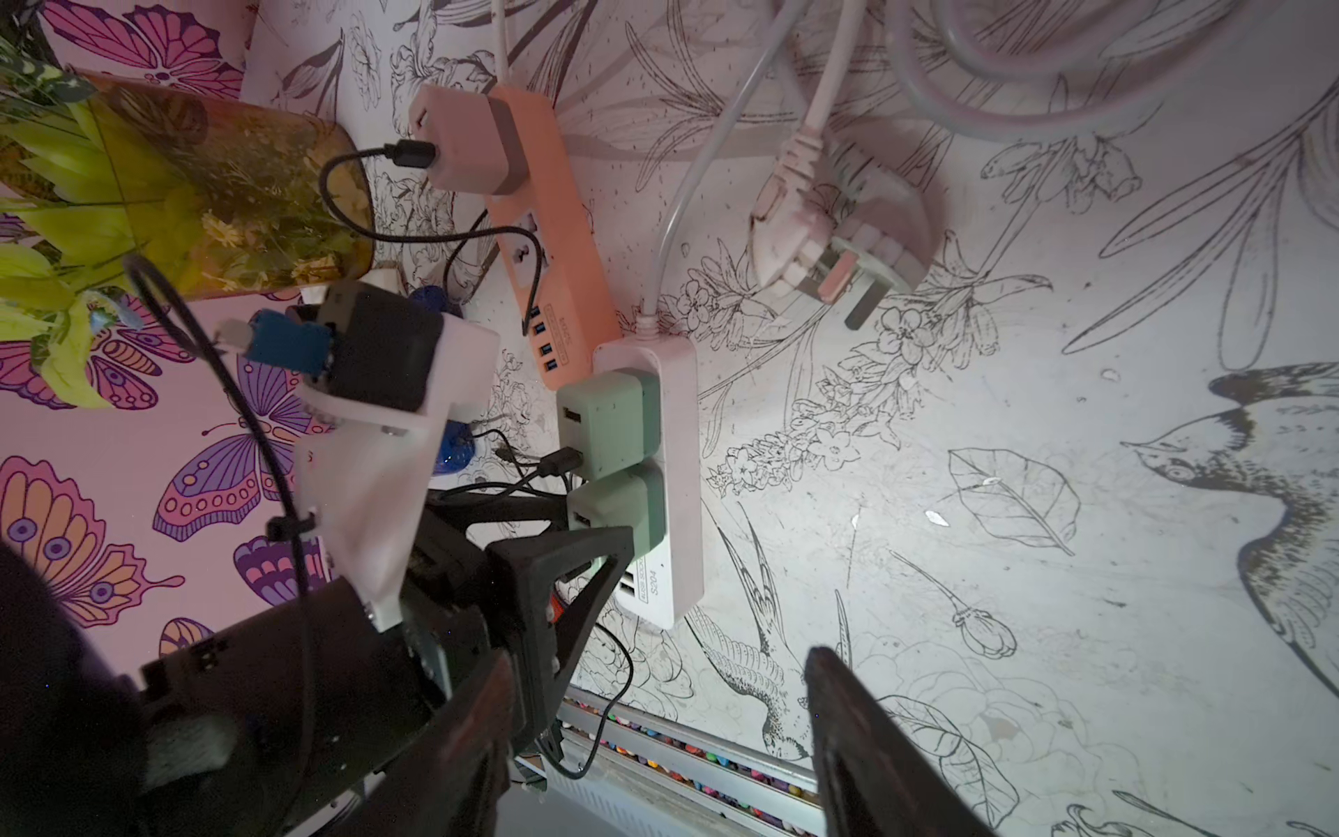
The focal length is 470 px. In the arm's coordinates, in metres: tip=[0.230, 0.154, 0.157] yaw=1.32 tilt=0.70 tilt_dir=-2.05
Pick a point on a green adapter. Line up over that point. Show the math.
Green adapter: at (604, 423)
Where the gripper would land: (882, 447)
Offset right in the picture ≈ -0.097 m
Offset up in the picture ≈ 0.007 m
Picture right, in the arm's axes = (cos(yaw), sin(yaw)) = (cos(1.32), sin(1.32)) = (0.248, 0.969)
Picture up, in the arm's axes = (-sin(yaw), cos(yaw)) = (-0.969, 0.248)
Move = offset right * picture right + offset up * picture up = -0.097 * (0.248, 0.969) + 0.007 * (-0.969, 0.248) = (-0.031, -0.092) m
New position = tip + move = (0.230, 0.154) + (-0.031, -0.092) = (0.199, 0.062) m
Distance to move = sqrt((-0.031)^2 + (-0.092)^2) = 0.097 m
Lined up to begin with (within 0.02 m)? 0.097 >= 0.02, so no
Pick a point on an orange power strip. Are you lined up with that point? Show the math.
Orange power strip: at (552, 238)
Where the gripper would land: (882, 447)
Offset right in the picture ≈ -0.174 m
Offset up in the picture ≈ 0.080 m
Picture right, in the arm's axes = (cos(yaw), sin(yaw)) = (cos(1.32), sin(1.32)) = (0.248, 0.969)
Picture up, in the arm's axes = (-sin(yaw), cos(yaw)) = (-0.969, 0.248)
Move = offset right * picture right + offset up * picture up = -0.174 * (0.248, 0.969) + 0.080 * (-0.969, 0.248) = (-0.121, -0.149) m
New position = tip + move = (0.230, 0.154) + (-0.121, -0.149) = (0.109, 0.005) m
Distance to move = sqrt((-0.121)^2 + (-0.149)^2) = 0.192 m
Lined up (within 0.02 m)? 0.192 >= 0.02, so no
